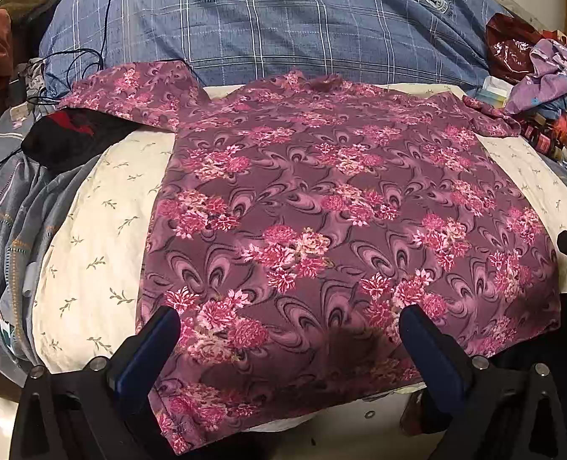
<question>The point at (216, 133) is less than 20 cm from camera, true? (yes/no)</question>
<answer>no</answer>
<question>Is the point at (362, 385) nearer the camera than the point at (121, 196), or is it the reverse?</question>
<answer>the point at (362, 385)</answer>
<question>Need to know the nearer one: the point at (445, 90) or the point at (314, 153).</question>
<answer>the point at (314, 153)</answer>
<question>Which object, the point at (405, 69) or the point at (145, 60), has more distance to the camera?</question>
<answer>the point at (405, 69)</answer>
